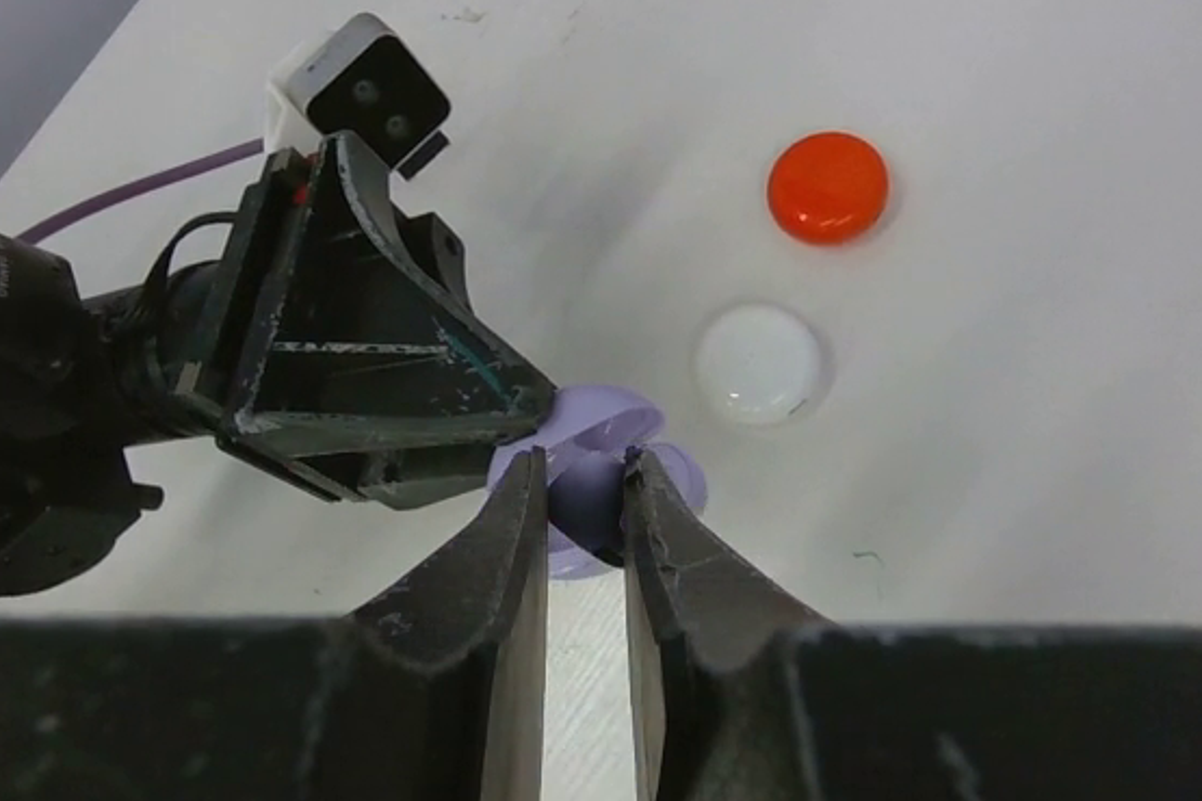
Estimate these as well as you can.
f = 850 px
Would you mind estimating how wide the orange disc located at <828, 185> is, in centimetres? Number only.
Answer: 4.7
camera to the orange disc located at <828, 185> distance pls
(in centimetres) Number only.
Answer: 34.3
